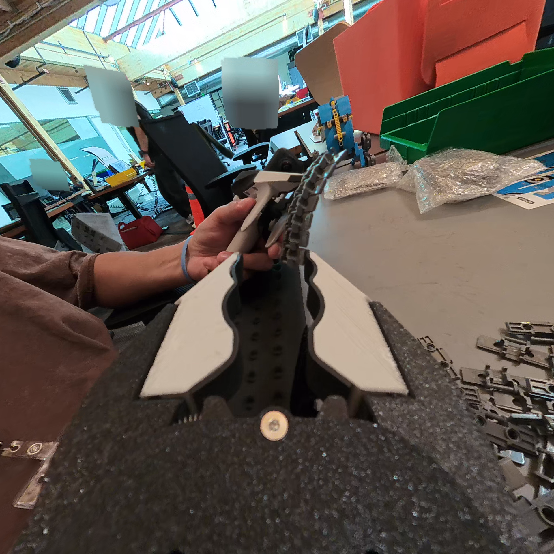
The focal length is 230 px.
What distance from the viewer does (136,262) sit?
338 millimetres

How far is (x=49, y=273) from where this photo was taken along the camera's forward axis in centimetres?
30.0

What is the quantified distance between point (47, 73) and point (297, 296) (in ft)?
22.718

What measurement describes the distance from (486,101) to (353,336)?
0.468 m

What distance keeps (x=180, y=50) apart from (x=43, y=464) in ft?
22.767

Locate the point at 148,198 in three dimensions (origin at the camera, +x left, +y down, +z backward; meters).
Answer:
(2.522, -1.531, -4.560)

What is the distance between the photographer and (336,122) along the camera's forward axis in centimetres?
48.5

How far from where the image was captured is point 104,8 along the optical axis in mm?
4079

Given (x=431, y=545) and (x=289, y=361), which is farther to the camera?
(x=289, y=361)

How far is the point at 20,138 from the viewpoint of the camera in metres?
4.216

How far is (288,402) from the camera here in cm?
17.4

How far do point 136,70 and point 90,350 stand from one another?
6.953 m

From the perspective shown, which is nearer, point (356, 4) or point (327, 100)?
point (327, 100)

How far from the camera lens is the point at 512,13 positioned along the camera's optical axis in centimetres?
44.7

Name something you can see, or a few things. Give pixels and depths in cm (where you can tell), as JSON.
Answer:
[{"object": "chain", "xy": [302, 210]}, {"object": "orange box", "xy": [419, 59], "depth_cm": 49.0}, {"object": "green bin", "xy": [449, 126], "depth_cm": 35.7}, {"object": "blue brick model", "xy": [338, 126], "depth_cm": 48.5}]

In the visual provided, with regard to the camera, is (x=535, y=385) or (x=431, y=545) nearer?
(x=431, y=545)

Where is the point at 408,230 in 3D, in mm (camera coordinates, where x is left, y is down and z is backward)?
(-180, -64, -319)

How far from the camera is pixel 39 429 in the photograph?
0.612ft
